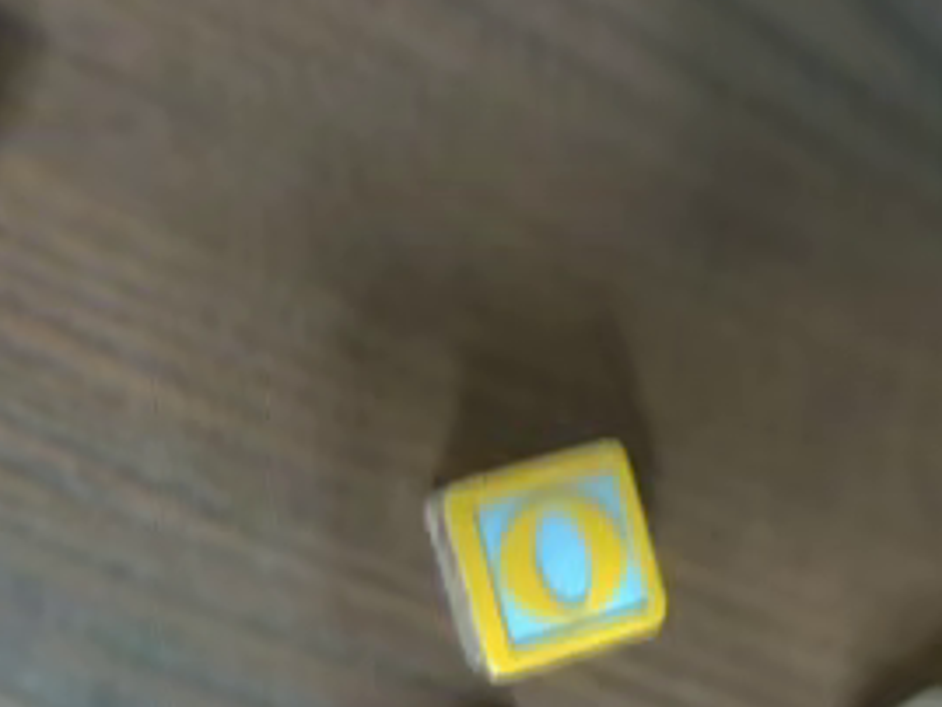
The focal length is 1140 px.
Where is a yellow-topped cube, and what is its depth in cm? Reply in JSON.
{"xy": [541, 537], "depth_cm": 17.2}
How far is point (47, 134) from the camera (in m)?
0.185
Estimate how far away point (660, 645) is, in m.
0.208
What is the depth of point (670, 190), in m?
0.212
